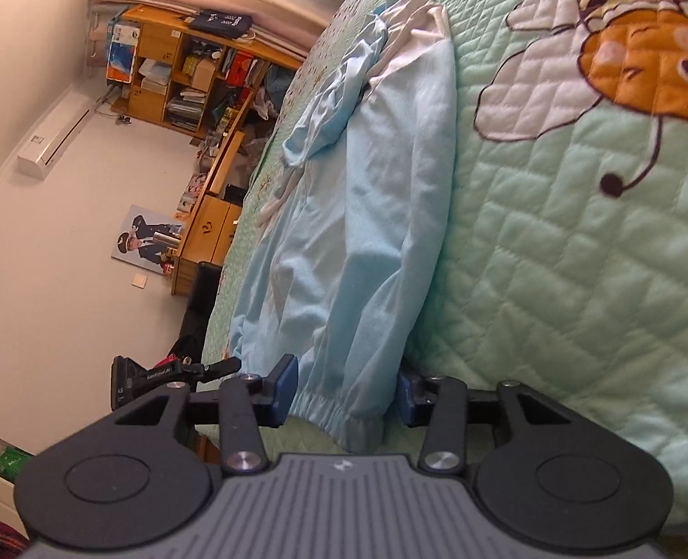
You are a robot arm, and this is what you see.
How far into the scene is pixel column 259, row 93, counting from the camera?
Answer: 2.125 m.
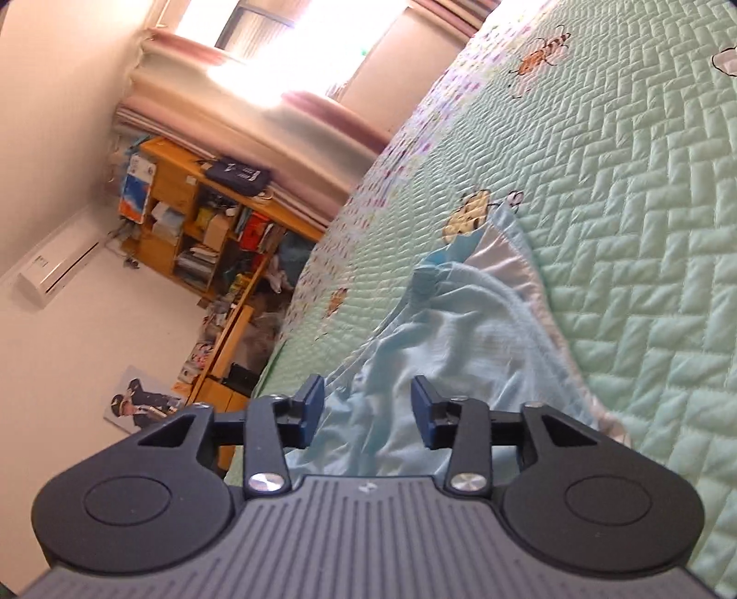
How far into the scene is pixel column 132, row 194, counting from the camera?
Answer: 1.963 m.
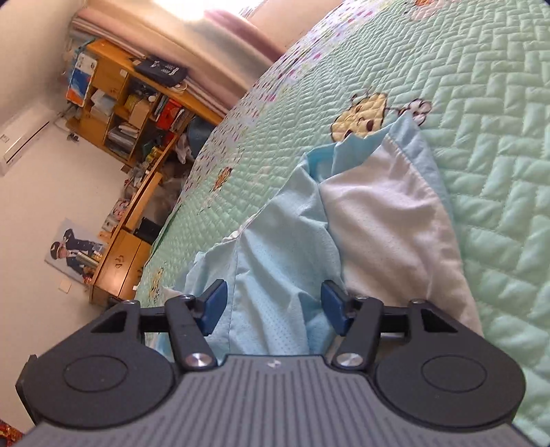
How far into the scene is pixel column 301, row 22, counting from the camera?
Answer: 1.569 m.
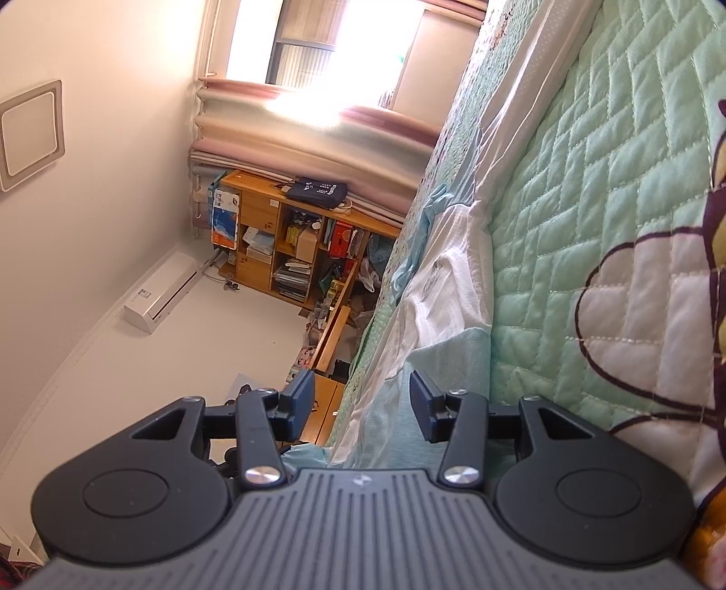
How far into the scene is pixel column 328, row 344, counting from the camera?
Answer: 2.038 m.
